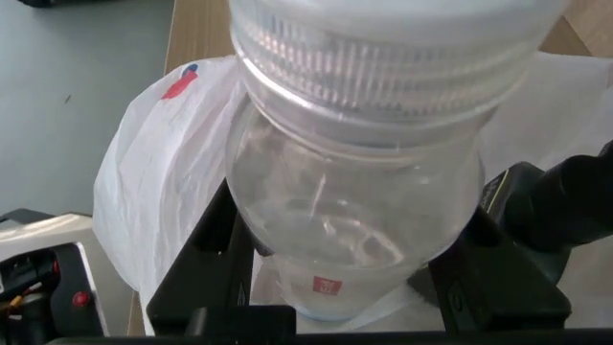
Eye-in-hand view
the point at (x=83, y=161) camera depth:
941 millimetres.
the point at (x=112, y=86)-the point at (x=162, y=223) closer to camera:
The point at (x=162, y=223).
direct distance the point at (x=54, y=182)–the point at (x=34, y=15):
793 millimetres.
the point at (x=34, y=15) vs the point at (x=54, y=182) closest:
The point at (x=54, y=182).
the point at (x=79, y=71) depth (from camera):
1101 millimetres.
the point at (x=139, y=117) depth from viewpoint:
148 millimetres.
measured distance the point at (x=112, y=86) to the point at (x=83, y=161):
296 millimetres.
